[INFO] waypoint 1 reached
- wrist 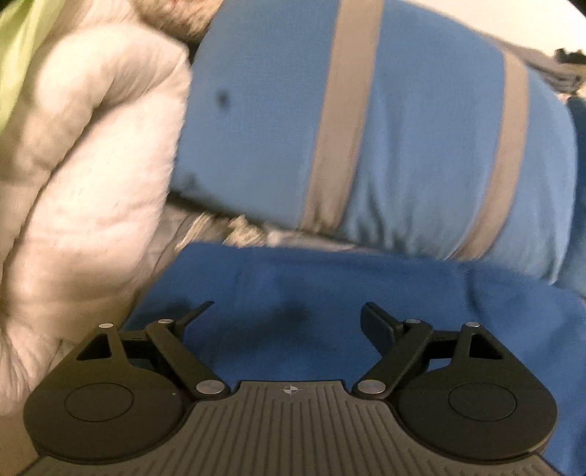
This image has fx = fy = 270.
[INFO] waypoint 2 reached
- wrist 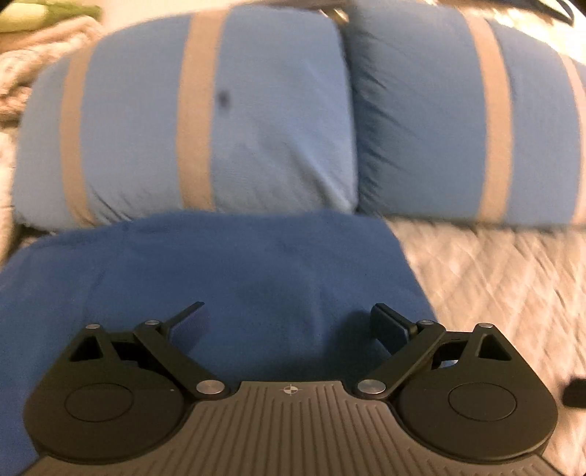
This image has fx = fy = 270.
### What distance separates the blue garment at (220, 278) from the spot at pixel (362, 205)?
210 mm

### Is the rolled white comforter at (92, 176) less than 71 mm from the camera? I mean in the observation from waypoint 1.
Nope

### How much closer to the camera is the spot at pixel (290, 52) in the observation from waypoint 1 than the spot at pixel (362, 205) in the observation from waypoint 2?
102 mm

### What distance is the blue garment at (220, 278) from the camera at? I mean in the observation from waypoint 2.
190 mm

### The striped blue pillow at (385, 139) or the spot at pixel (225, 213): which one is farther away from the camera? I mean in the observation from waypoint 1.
The spot at pixel (225, 213)

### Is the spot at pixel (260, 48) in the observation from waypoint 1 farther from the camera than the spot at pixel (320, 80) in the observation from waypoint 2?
Nope

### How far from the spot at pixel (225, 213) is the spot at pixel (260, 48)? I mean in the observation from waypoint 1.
192 mm

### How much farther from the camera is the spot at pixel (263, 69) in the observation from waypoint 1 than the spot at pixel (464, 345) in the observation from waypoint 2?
161 mm

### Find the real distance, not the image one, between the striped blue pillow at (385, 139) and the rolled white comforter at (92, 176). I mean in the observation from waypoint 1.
263 mm

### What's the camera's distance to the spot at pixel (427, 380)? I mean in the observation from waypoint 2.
57 mm

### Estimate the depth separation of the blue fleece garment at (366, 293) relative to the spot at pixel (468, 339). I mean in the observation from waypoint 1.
129 mm

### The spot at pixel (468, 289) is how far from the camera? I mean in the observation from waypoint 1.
207 mm

